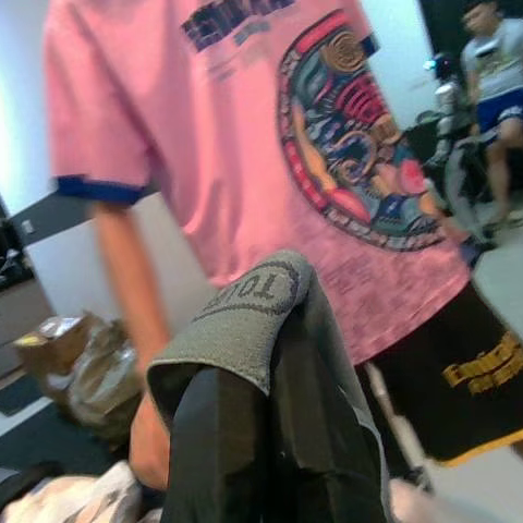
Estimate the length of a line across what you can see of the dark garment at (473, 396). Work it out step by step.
Physical size: about 19.8 cm
Edge pixels: (420, 326), (509, 444)
Apparent size = sqrt((509 - 420)^2 + (444 - 326)^2) = 148 px
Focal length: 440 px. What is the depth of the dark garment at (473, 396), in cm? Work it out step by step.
Distance = focal length * physical size / apparent size = 440 * 19.8 / 148 = 58.9 cm
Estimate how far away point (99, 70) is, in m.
0.558
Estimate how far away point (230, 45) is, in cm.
55.6
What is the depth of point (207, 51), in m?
0.557
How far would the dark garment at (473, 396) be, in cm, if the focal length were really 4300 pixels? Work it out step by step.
Distance = focal length * physical size / apparent size = 4300 * 19.8 / 148 = 575.3 cm
